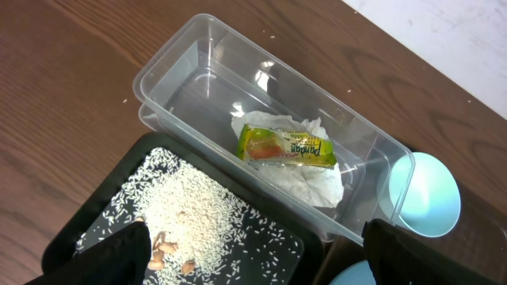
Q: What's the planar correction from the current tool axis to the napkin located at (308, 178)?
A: right by 7.3 cm, down by 12.7 cm
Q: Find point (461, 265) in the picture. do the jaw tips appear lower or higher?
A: higher
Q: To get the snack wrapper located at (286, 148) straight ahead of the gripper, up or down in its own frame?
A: down
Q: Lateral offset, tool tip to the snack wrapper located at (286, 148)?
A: right by 4.2 cm
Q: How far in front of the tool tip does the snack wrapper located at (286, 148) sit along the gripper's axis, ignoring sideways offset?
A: 23.9 cm
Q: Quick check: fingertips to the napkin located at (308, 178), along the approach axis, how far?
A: 22.7 cm
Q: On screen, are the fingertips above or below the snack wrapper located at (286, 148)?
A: below
